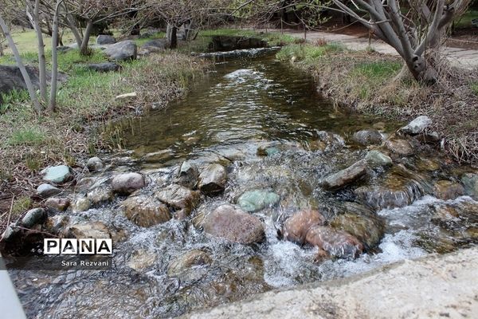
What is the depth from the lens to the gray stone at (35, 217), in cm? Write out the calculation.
Edges: (20, 223), (46, 211)
Real size parallel to the image plane ≈ 30.3 cm
Size in the image = √((46 - 20)² + (223 - 211)²) = 29 px
Focal length ≈ 340 px
Depth = focal length × real size / size in the image = 340 × 30.3 / 29 = 355.2 cm
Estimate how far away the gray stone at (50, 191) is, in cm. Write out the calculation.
Edges: (38, 195), (59, 188)
Real size parallel to the image plane ≈ 28.1 cm
Size in the image = √((59 - 38)² + (195 - 188)²) = 22 px
Depth = focal length × real size / size in the image = 340 × 28.1 / 22 = 434.3 cm
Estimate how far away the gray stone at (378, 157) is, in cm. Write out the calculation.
Edges: (364, 157), (392, 161)
Real size parallel to the image plane ≈ 38.3 cm
Size in the image = √((392 - 364)² + (161 - 157)²) = 28 px
Depth = focal length × real size / size in the image = 340 × 38.3 / 28 = 465.1 cm
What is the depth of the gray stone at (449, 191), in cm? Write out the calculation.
Edges: (433, 189), (464, 189)
Real size parallel to the image plane ≈ 35.1 cm
Size in the image = 464 - 433 = 31 px
Depth = focal length × real size / size in the image = 340 × 35.1 / 31 = 385.0 cm
